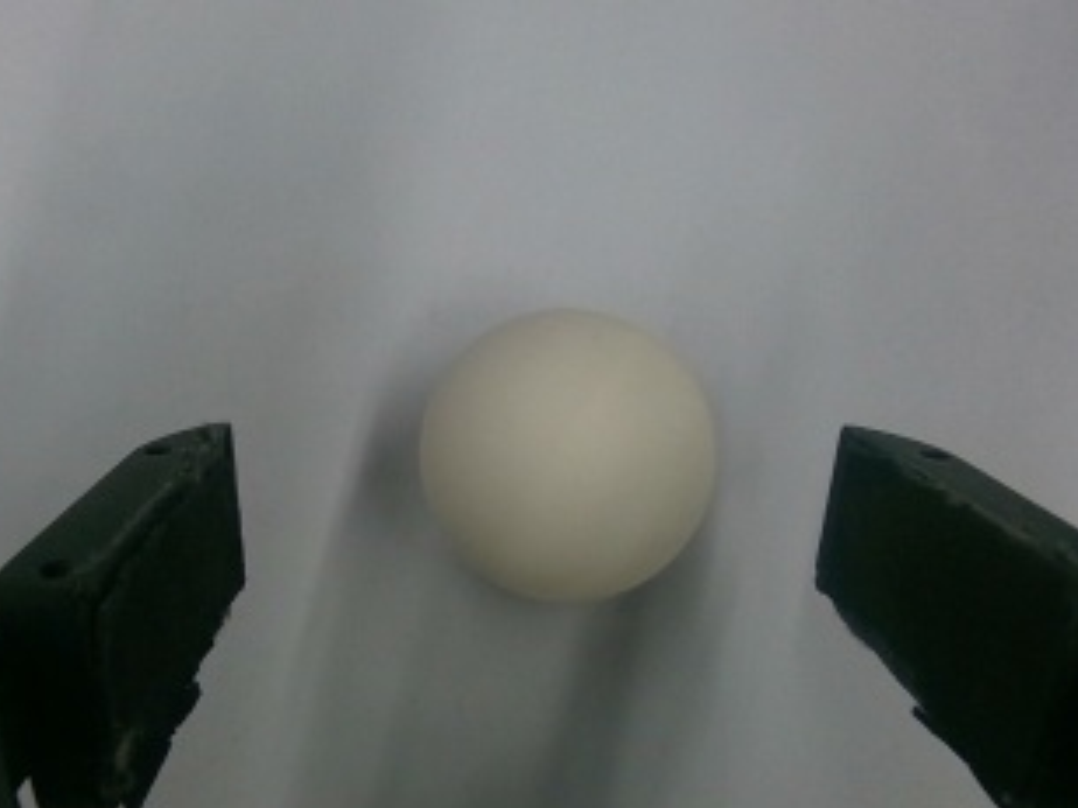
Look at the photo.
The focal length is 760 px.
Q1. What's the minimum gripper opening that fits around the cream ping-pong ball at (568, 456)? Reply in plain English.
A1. About 37 mm across.

